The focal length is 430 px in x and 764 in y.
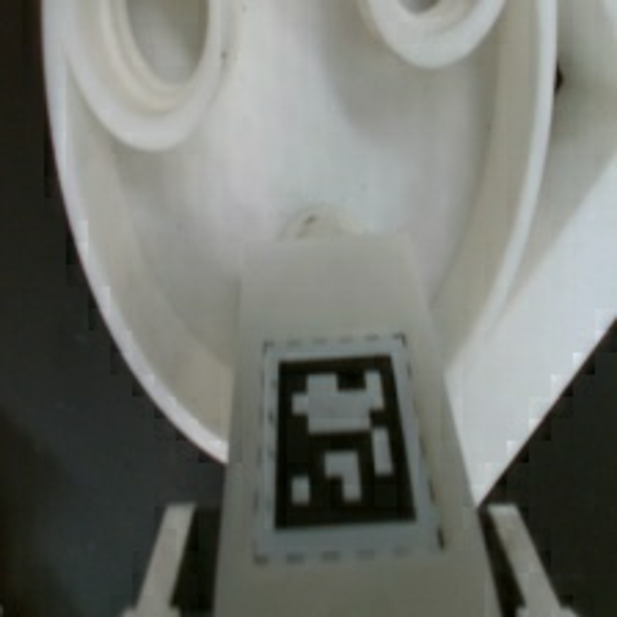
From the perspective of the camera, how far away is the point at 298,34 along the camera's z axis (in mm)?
107

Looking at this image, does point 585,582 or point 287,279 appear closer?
point 287,279

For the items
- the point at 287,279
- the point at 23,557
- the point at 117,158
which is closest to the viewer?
the point at 287,279

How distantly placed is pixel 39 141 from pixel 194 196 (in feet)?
0.138

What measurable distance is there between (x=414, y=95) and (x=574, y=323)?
5.0cm

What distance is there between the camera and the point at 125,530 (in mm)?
145

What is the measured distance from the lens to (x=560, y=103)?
0.375 feet

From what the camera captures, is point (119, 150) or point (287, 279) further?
point (119, 150)

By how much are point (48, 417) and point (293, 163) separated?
0.289ft

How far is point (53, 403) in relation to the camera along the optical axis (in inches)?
5.23

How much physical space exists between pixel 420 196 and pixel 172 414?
7.1 centimetres

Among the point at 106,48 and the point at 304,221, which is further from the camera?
the point at 304,221

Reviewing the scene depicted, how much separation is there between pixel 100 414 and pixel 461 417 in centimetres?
10.6

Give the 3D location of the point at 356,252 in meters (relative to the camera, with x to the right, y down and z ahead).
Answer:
(0.009, -0.006, 0.088)

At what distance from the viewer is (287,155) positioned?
11.4 cm

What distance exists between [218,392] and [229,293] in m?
0.016

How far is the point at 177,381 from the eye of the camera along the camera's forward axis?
0.349ft

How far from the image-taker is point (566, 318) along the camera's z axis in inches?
4.12

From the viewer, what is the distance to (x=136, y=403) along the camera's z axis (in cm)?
13.4

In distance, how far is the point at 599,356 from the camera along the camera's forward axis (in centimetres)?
14.0

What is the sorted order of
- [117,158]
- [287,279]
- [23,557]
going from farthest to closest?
[23,557], [117,158], [287,279]

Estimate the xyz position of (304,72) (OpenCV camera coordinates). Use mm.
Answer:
(-2, -33, 109)

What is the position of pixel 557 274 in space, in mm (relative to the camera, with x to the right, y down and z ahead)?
(57, -4, 102)
